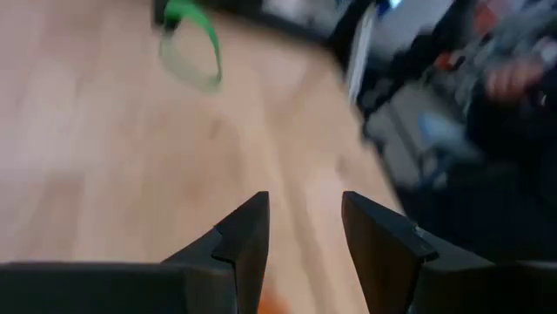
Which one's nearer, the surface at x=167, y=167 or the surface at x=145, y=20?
surface at x=167, y=167
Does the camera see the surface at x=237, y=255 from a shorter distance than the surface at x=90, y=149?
Yes
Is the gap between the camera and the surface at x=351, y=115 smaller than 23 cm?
No
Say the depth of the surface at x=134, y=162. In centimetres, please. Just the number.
24.3
